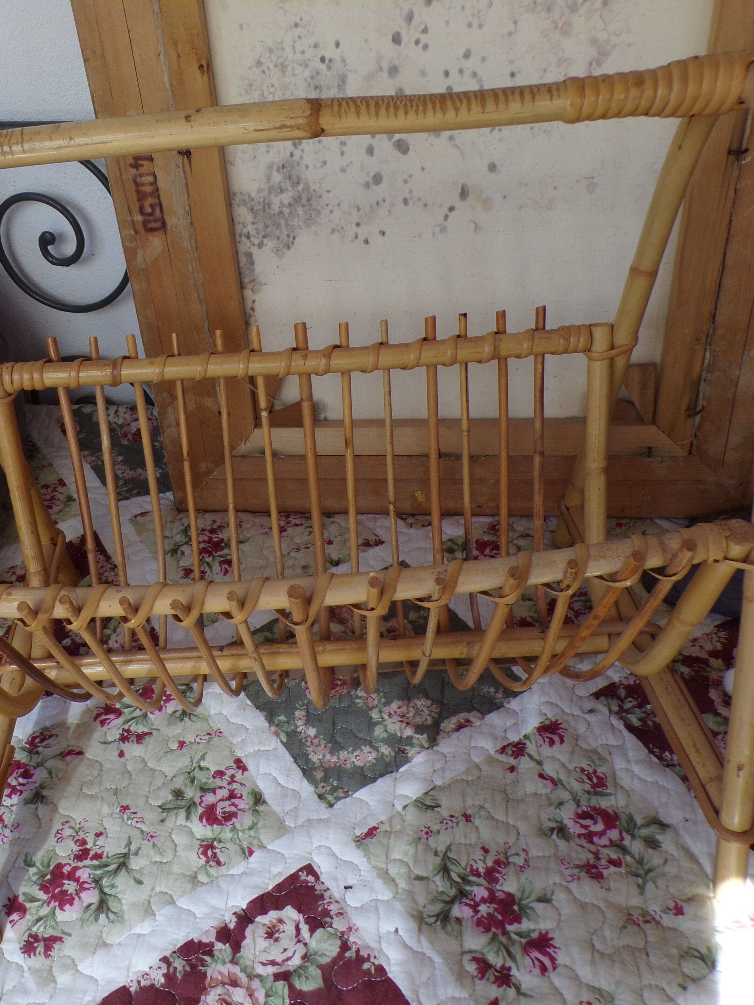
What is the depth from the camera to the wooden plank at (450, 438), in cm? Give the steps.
Edges: (248, 438), (670, 438)
True size across the line of sight ≈ 37.7 cm
Size in pixels = 670 - 248 = 422 px
Focal length ≈ 930 px
Distance from the camera = focal length · true size / size in pixels = 930 · 37.7 / 422 = 83.1 cm
